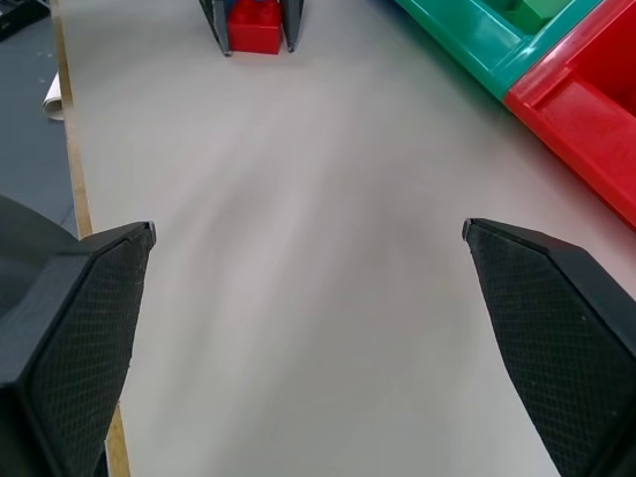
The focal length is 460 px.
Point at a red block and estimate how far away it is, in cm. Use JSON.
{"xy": [254, 21], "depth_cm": 27.2}
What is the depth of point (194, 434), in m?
0.142
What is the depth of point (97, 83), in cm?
26.2
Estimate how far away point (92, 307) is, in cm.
7.0
